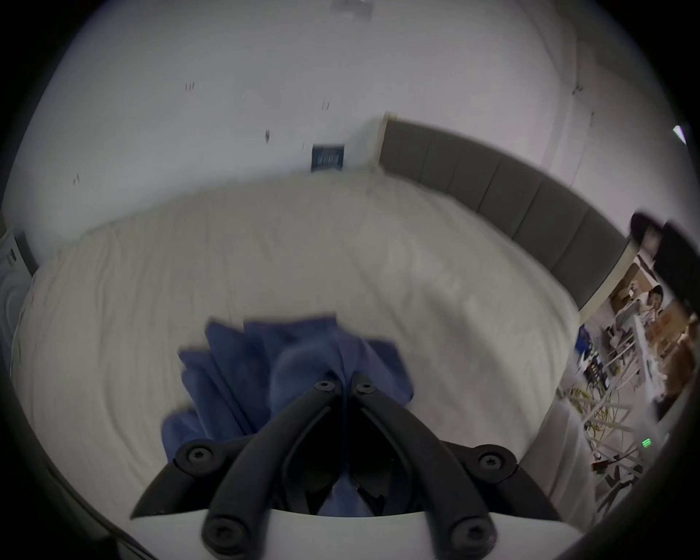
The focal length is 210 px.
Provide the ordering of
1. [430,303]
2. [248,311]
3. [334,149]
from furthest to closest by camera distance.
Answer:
[334,149] → [430,303] → [248,311]

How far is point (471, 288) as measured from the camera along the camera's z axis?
389mm

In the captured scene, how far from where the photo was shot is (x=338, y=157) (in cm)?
98.0

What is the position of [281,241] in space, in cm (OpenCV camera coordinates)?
(-14.1, -8.1, 40.4)

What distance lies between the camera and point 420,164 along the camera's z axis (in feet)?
2.480

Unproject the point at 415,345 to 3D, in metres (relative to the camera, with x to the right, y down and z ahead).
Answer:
(0.096, 0.094, 0.287)

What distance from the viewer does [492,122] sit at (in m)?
1.179

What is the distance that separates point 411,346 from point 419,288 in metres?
0.123

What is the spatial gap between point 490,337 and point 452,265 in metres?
0.184

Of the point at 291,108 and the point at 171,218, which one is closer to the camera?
the point at 171,218

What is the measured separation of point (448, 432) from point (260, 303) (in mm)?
321

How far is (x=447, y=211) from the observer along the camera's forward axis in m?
0.607

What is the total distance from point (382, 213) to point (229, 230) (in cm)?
39.6

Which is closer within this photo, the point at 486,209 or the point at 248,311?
the point at 248,311

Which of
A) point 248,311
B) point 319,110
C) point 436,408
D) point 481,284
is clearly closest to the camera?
point 436,408

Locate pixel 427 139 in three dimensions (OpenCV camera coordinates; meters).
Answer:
(0.319, -0.585, 0.687)

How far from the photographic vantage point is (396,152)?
849 millimetres

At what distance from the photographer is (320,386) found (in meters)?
0.089

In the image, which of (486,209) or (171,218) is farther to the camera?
(486,209)

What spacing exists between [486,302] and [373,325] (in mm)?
256

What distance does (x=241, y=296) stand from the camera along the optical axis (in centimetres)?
29.5

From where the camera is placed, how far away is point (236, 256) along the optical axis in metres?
0.354

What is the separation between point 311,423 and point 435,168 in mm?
883
